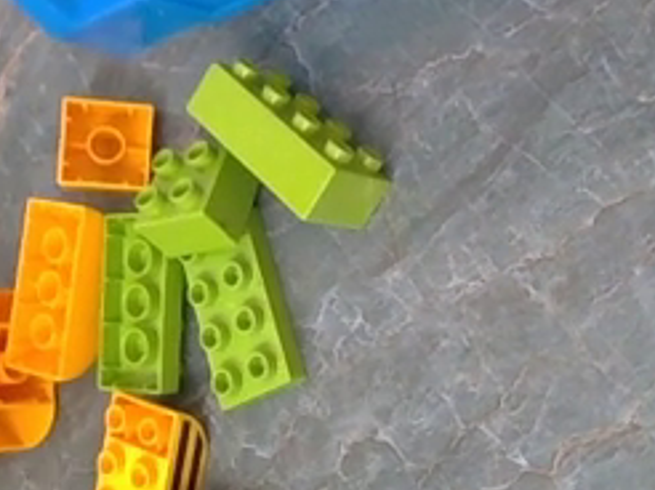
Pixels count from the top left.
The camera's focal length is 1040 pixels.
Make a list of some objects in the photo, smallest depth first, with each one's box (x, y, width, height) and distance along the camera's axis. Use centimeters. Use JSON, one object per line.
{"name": "green toy brick", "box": [189, 61, 200, 168], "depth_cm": 31.9}
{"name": "green toy brick", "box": [133, 141, 123, 117], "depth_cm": 33.8}
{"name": "green toy brick", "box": [181, 208, 123, 202], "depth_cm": 34.9}
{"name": "green toy brick", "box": [99, 213, 85, 184], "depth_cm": 38.0}
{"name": "yellow toy brick", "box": [5, 197, 99, 186], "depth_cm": 38.1}
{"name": "orange toy brick", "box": [59, 96, 95, 96], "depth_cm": 38.5}

